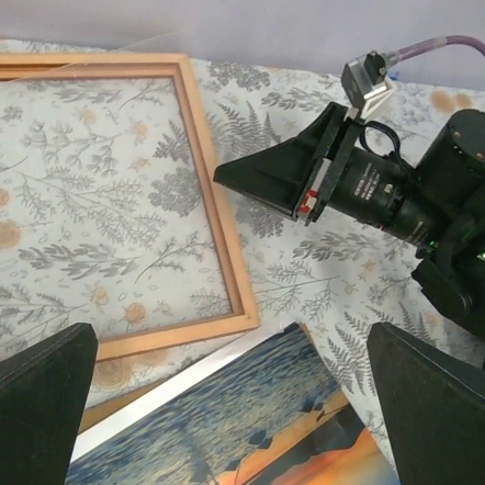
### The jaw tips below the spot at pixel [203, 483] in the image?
No.

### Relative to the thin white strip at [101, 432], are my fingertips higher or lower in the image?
In the image, the fingertips appear higher than the thin white strip at [101, 432].

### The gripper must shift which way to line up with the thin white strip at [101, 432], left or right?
It's left for the thin white strip at [101, 432].

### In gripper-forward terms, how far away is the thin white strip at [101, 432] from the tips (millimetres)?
About 69 mm along the axis.

